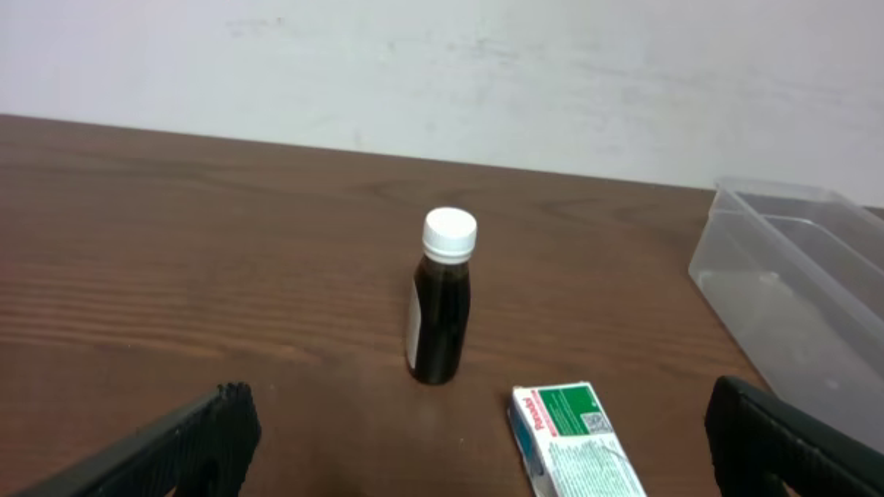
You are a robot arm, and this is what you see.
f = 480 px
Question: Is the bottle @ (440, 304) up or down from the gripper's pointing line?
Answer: In the gripper's own frame, pointing straight at the bottle @ (440, 304) requires the gripper to move down.

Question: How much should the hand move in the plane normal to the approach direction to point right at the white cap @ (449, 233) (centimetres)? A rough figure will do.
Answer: In the gripper's frame, pointing the fingers straight at the white cap @ (449, 233) calls for a shift of 1 cm to the left and 4 cm down.

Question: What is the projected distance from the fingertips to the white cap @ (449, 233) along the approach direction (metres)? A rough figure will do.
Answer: 0.16 m ahead.

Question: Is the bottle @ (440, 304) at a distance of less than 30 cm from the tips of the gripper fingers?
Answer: Yes

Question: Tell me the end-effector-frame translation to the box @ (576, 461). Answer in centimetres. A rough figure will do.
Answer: The hand-frame displacement from the fingertips to the box @ (576, 461) is 6 cm to the right, 14 cm down and 10 cm forward.

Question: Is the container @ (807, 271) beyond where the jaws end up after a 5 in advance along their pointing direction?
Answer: Yes

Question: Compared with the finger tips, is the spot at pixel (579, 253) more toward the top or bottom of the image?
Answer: The spot at pixel (579, 253) is nearer the top of the image than the finger tips.

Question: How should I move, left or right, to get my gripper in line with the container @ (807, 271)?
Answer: Should be right.

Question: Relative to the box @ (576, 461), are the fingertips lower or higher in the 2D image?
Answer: The fingertips are higher in the 2D image.

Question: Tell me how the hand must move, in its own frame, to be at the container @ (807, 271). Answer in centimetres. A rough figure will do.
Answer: Using the gripper's own axes, the move from the fingertips to the container @ (807, 271) is 23 cm to the right, 9 cm down and 20 cm forward.

